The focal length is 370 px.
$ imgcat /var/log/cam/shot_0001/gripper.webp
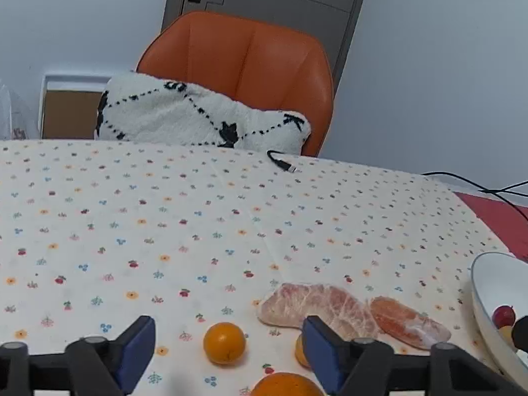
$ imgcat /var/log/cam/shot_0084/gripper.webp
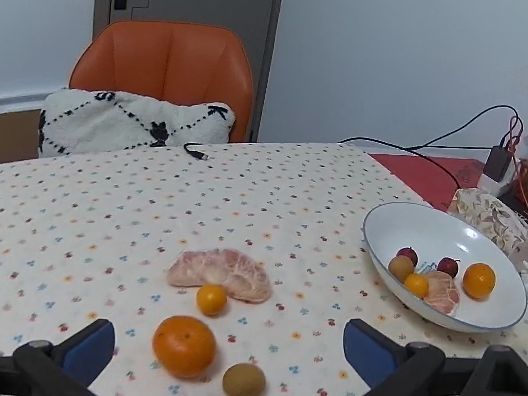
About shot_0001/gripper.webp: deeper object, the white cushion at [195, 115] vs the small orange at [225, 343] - The white cushion.
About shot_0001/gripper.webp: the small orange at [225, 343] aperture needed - 1.0 inches.
